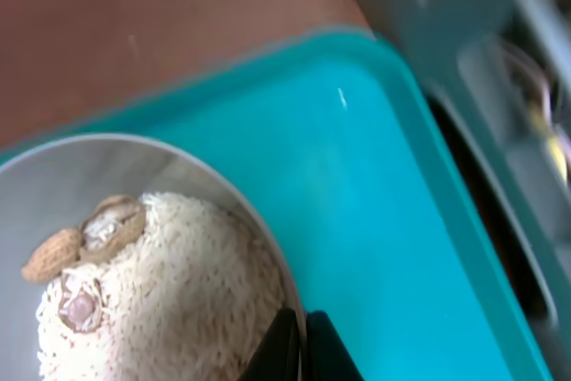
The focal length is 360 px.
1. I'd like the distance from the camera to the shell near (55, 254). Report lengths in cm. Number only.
11.8
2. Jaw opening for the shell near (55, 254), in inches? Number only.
0.4
